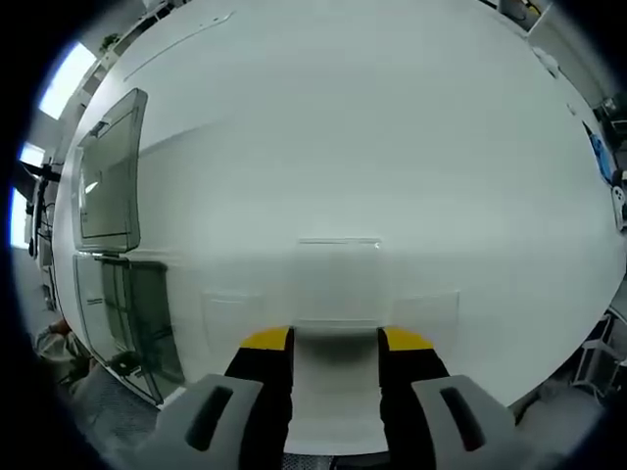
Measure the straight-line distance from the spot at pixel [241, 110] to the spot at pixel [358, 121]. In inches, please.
3.8 in
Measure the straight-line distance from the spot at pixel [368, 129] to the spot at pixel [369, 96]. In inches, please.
1.4 in
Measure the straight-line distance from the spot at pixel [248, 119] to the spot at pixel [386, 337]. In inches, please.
6.9 in
